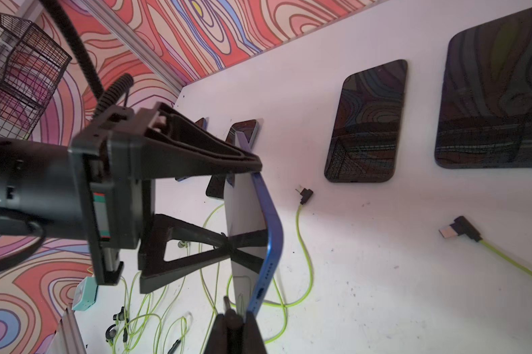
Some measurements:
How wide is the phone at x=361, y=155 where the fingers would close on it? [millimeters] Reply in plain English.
The width across the phone at x=361, y=155 works out to 74 millimeters.

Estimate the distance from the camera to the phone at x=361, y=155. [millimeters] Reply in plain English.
Judging by eye, the phone at x=361, y=155 is 261 millimeters from the camera.

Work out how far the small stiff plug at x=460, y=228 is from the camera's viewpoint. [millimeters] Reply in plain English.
In camera coordinates, the small stiff plug at x=460, y=228 has a depth of 185 millimeters.

